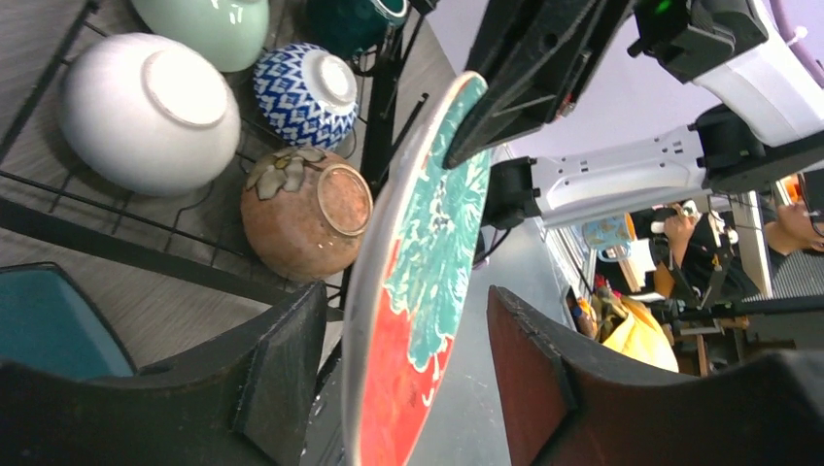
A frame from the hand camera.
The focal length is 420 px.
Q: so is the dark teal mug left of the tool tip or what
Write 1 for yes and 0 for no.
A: 1
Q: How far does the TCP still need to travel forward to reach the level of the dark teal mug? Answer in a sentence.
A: Measured along the approach axis, the fingertips are short of the dark teal mug by 0.388 meters.
